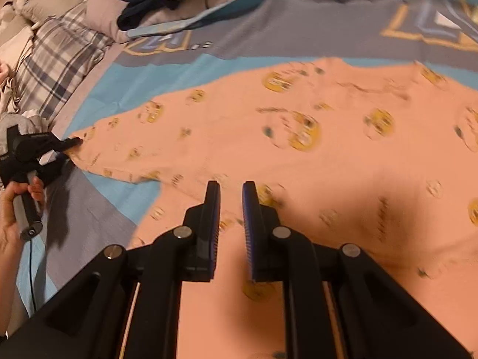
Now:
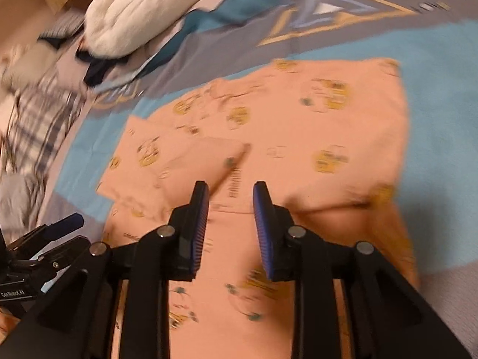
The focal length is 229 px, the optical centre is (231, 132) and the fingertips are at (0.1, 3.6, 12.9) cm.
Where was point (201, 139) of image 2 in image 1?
[323, 138]
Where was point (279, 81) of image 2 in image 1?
[425, 93]
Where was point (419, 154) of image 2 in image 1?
out of view
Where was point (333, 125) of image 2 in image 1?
out of view
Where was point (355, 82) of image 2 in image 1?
out of view
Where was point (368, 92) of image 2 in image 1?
out of view
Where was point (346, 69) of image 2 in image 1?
out of view
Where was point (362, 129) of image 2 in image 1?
out of view
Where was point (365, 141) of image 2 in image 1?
out of view
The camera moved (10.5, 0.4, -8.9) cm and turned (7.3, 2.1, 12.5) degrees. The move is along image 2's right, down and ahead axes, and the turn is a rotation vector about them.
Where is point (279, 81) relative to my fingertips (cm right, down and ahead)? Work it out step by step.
Same point in image 1: (425, 93)
Lens distortion: too large to triangulate
Estimated depth ≈ 24.7 cm
Right of the camera ≈ 5.3 cm
Down from the camera ≈ -5.7 cm
Offset = (right, down, depth) - fingertips = (5.3, -5.7, 24.7) - (0.1, 3.6, 12.9) = (5.2, -9.3, 11.8) cm
Between the fingers? no
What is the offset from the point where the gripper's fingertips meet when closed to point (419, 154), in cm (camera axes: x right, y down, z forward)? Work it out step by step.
Same point in image 1: out of view, so can't triangulate
Estimated depth ≈ 12.7 cm
Right of the camera ≈ 14.1 cm
Down from the camera ≈ 1.7 cm
Offset = (right, down, depth) - fingertips = (14.1, 1.7, 12.7) - (0.1, 3.6, 12.9) = (14.0, -1.9, -0.2) cm
Between the fingers? no
